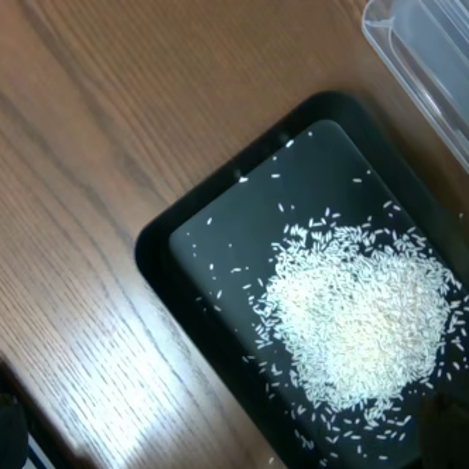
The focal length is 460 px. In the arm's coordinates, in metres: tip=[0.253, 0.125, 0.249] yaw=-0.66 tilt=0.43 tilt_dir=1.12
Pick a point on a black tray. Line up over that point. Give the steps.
Black tray: at (322, 163)
Going straight down, the gripper lands at: (248, 285)
Error right in the image: about 0.054 m
Error up in the image: about 0.092 m
Image right, in the arm's axes = (cos(yaw), sin(yaw)) = (cos(-0.66), sin(-0.66)) = (0.790, -0.613)
Image up, in the arm's axes = (-sin(yaw), cos(yaw)) = (0.613, 0.790)
Move = error right * image right + error up * image up = 0.054 * (0.790, -0.613) + 0.092 * (0.613, 0.790) = (0.099, 0.040) m
Target = tip + move = (0.253, 0.125) + (0.099, 0.040) = (0.352, 0.165) m
Length of the move = sqrt(0.099^2 + 0.040^2) = 0.107 m
Lined up to begin with (within 0.02 m)? 0.107 >= 0.02, so no
